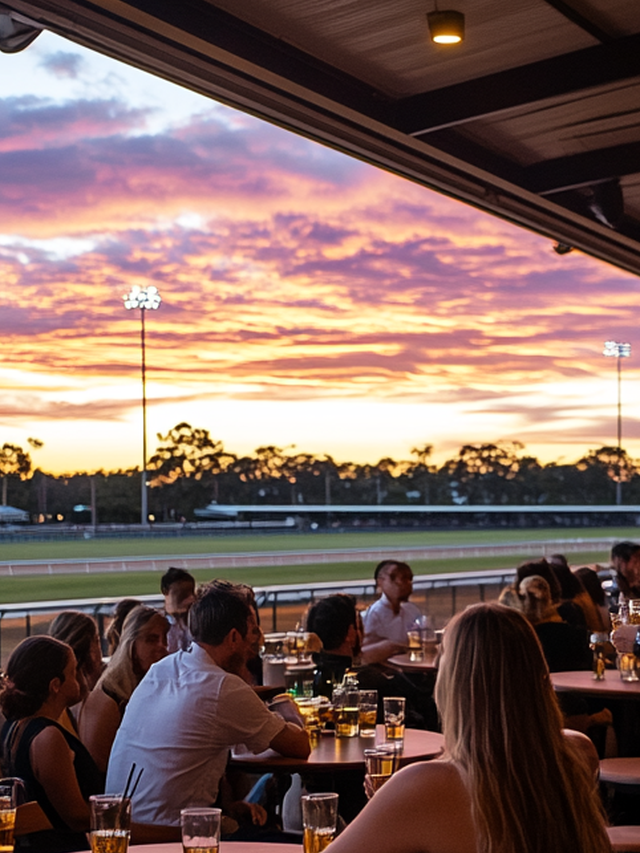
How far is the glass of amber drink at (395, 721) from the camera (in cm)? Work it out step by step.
Opposite edges: (396, 696), (396, 751)
Actual size ≈ 18.3 cm
Size in pixels = 751 − 696 = 55 px
Focal length ≈ 1290 px
Depth = focal length × actual size ÷ size in pixels = 1290 × 18.3 ÷ 55 = 429.2 cm
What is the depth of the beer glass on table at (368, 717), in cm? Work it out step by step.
Opposite edges: (368, 689), (367, 738)
Actual size ≈ 17.9 cm
Size in pixels = √((368 − 367)² + (738 − 689)²) = 49 px
Depth = focal length × actual size ÷ size in pixels = 1290 × 17.9 ÷ 49 = 471.2 cm
